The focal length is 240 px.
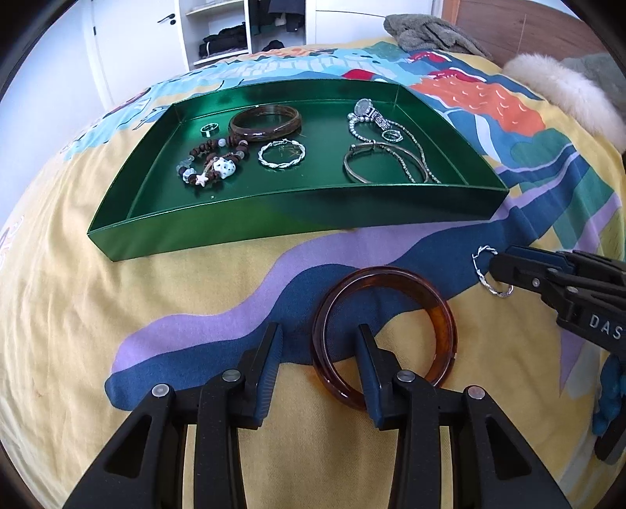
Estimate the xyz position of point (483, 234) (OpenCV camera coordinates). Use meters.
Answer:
(0.121, -0.024, 0.146)

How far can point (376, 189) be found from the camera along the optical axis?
0.400ft

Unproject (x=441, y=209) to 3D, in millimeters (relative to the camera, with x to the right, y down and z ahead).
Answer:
(81, -38, 141)

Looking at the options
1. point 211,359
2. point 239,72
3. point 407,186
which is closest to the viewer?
point 211,359

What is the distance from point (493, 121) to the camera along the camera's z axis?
0.732ft

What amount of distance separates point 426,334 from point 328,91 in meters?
0.29

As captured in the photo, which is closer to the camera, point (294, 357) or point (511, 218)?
point (294, 357)

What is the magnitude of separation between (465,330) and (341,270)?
0.08 meters

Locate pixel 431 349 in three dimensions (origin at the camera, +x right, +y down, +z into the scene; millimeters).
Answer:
(58, 42, 109)

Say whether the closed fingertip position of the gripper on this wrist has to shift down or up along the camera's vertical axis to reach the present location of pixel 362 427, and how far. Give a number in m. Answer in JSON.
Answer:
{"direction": "down", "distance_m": 0.036}

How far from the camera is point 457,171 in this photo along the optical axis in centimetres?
18.3

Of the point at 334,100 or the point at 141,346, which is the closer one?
the point at 141,346

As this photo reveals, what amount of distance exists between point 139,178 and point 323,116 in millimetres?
197

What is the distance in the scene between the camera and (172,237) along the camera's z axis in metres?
0.12

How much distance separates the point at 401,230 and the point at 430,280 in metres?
0.04

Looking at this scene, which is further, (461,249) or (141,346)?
(461,249)

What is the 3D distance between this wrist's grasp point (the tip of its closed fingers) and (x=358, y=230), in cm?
6.3

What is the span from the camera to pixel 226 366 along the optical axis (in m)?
0.10

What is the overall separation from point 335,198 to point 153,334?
125 millimetres

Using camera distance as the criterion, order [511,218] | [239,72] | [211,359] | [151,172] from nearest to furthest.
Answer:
[211,359]
[511,218]
[151,172]
[239,72]

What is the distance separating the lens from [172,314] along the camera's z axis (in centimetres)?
11.4

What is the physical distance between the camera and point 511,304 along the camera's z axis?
11.9 cm

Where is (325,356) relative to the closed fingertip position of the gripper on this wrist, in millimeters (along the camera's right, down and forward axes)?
(3, 4, -33)

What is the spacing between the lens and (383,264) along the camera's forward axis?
133mm

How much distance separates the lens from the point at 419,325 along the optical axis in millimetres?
116

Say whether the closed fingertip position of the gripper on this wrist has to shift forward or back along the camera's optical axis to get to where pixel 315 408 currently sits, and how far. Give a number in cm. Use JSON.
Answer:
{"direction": "back", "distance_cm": 3.9}

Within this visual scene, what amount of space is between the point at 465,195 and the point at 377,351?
0.378ft
